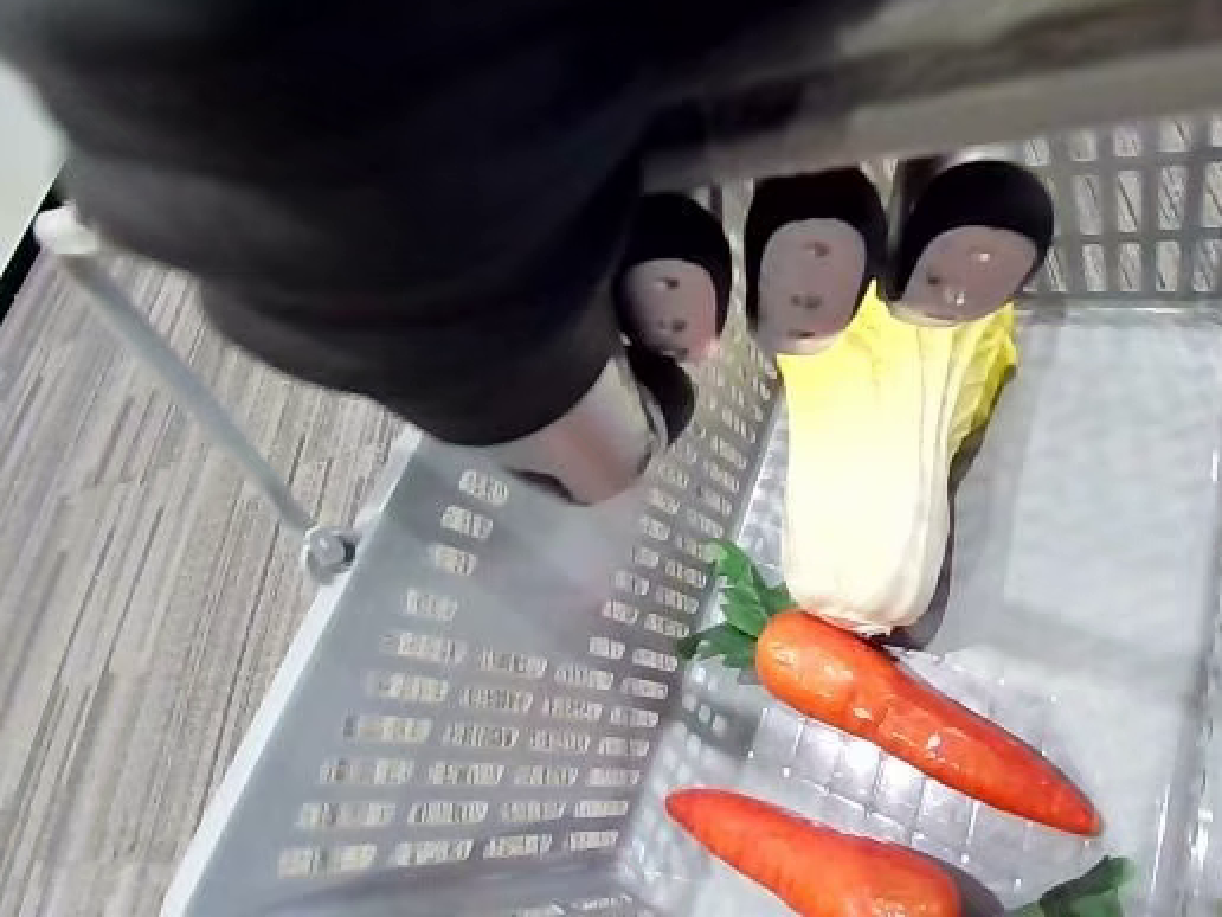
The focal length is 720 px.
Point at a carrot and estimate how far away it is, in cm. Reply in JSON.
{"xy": [917, 716], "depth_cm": 27.5}
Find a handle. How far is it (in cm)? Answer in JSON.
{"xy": [1109, 17], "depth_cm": 4.9}
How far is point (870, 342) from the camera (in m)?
0.311
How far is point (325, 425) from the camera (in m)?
1.051
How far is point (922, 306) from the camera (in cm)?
10.2
